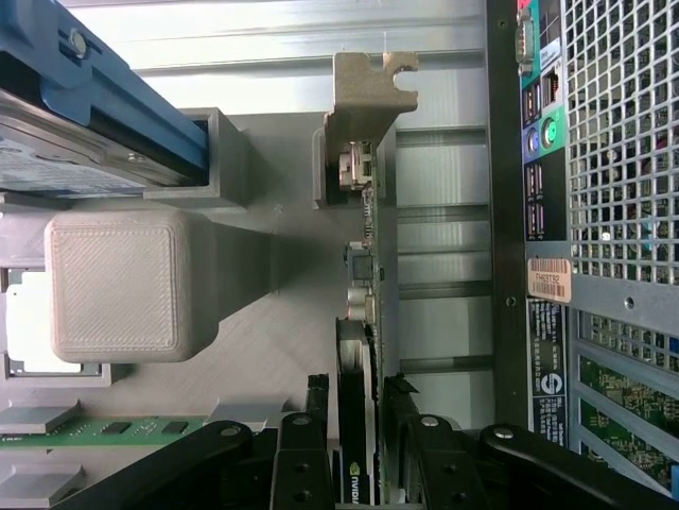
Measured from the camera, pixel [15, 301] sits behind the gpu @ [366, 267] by 61 mm.
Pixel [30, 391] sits 216 mm from the camera.
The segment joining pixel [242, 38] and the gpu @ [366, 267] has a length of 154 mm.
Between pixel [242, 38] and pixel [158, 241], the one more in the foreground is pixel [158, 241].
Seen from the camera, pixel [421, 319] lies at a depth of 221 mm.
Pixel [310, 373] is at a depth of 218 mm.
